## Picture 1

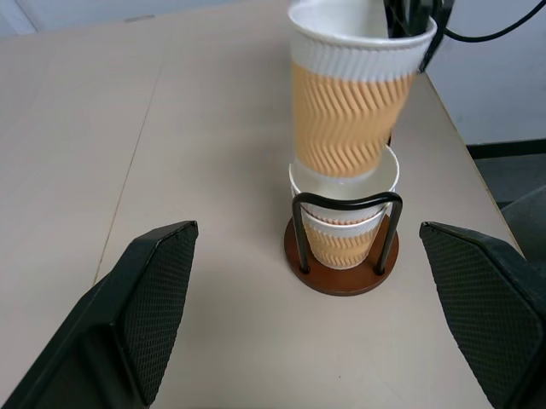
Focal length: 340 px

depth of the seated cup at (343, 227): 216 millimeters
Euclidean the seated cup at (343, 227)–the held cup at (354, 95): 88 millimeters
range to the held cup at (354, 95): 158 millimeters
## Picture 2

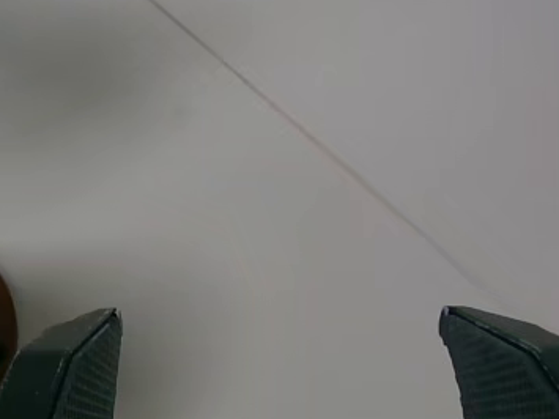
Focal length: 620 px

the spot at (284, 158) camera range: 360 millimeters
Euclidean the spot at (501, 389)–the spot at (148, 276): 229 millimeters
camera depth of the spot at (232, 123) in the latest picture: 364 millimeters
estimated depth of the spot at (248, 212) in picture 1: 347 millimeters
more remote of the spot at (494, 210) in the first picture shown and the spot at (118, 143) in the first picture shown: The spot at (118, 143) in the first picture shown
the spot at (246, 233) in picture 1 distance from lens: 333 millimeters
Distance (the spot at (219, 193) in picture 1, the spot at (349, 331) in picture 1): 192 millimeters
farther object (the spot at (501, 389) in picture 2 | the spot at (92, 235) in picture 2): The spot at (92, 235) in picture 2
